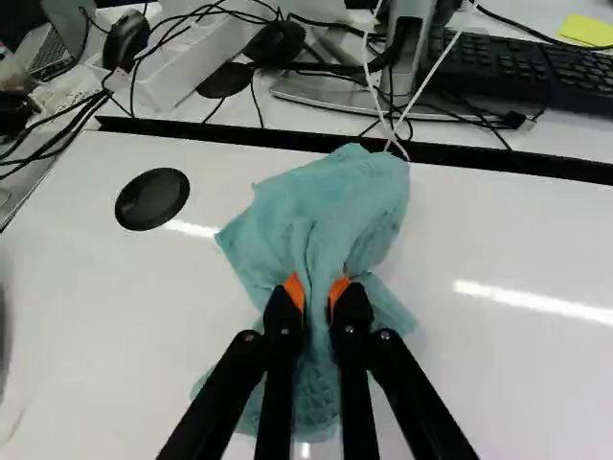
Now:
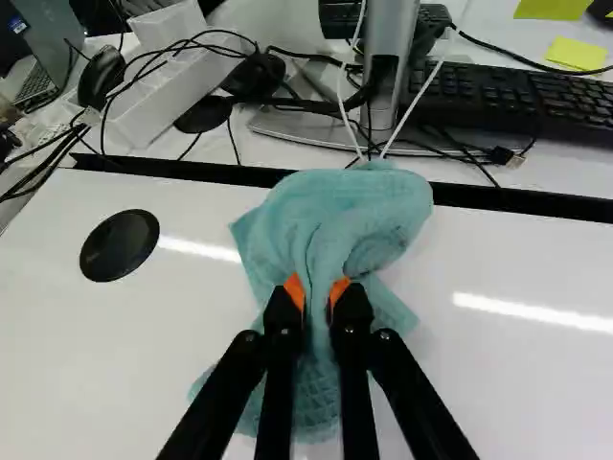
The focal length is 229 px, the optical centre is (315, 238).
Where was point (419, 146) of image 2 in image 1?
[438, 110]
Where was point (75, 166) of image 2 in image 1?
[100, 128]
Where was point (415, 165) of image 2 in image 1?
[433, 129]
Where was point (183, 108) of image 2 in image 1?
[204, 75]
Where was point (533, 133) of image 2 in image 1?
[544, 101]
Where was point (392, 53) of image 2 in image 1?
[416, 15]
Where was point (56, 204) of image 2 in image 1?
[87, 163]
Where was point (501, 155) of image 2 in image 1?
[514, 119]
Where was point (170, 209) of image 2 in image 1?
[198, 168]
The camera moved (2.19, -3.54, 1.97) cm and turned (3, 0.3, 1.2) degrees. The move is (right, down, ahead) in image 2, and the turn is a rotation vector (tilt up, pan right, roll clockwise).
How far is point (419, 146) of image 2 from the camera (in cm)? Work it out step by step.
In image 1: (438, 110)
Lens distortion: small
With the camera's turn undone = (438, 110) rotated by (-3, -0.3, -1.2) degrees = (431, 123)
Shift in y = 123 − 146 = -23 px
Pixels from centre = 123 − 238 = -115 px
Depth = (focal length × move down − pixels from centre × move ahead) ÷ shift = (229 × (-3.54) − (-115) × 1.97) ÷ (-23) = (-810.66 − (-226.55)) ÷ (-23) = -584.11 ÷ (-23) = 25.4 cm
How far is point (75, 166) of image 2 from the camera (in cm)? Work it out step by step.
In image 1: (100, 128)
Lens distortion: too large to triangulate
Depth ≈ 34.4 cm
